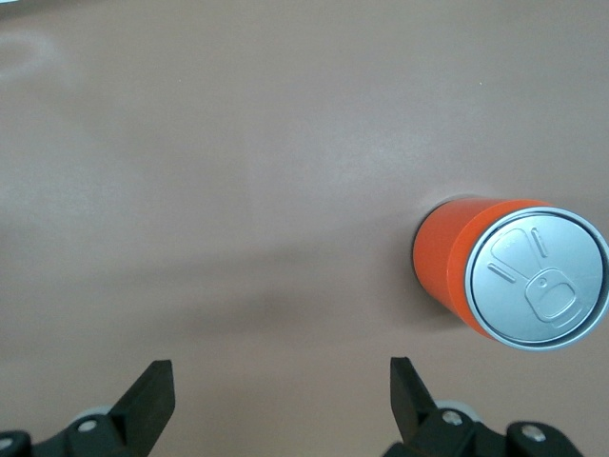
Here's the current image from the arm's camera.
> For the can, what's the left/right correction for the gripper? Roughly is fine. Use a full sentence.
The arm's lateral step to align the jaws with the can is 25 centimetres to the right.
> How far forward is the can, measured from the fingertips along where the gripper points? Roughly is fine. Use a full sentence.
Along the tool axis, the can sits beyond the tool tip by 25 centimetres.
